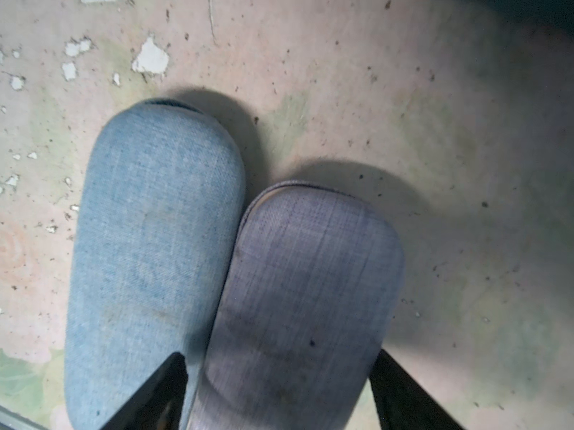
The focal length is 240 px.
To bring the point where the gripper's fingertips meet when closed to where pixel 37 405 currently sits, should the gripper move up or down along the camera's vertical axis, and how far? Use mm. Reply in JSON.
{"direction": "down", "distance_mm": 64}

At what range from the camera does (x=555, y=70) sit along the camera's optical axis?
94 millimetres

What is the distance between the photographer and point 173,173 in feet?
0.272

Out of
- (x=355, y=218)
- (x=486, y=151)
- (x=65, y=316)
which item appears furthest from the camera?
(x=65, y=316)

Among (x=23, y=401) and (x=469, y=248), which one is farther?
(x=23, y=401)

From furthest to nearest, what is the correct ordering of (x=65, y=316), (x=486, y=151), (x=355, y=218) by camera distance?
(x=65, y=316), (x=486, y=151), (x=355, y=218)

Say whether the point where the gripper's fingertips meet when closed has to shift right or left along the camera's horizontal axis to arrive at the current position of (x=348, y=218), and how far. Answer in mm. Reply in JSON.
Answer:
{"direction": "right", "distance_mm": 26}

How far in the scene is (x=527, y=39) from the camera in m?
0.093

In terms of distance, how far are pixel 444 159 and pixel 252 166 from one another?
0.078 metres

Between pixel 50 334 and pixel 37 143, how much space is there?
104mm

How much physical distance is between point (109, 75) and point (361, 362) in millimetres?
151

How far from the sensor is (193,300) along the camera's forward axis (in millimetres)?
91

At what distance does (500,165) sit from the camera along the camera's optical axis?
100 millimetres

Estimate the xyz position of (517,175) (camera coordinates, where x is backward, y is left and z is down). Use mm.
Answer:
(-100, -88, -14)

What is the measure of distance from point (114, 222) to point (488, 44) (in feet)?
0.489

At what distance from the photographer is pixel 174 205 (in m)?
0.085

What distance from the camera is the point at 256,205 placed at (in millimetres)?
90

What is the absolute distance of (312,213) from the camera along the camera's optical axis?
0.082m

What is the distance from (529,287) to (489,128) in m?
0.064

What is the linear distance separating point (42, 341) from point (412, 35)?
0.240 metres

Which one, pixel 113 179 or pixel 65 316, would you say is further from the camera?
pixel 65 316

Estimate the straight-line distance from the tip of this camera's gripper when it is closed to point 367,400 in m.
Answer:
0.065

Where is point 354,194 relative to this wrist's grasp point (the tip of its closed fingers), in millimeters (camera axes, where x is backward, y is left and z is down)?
(-12, -35, -61)

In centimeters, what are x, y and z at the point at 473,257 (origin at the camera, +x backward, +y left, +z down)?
(-10.7, -7.7, 1.7)

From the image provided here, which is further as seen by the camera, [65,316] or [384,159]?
[65,316]

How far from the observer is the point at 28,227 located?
12.1cm

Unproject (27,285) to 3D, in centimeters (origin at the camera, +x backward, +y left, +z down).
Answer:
(-12.8, 15.1, 3.8)
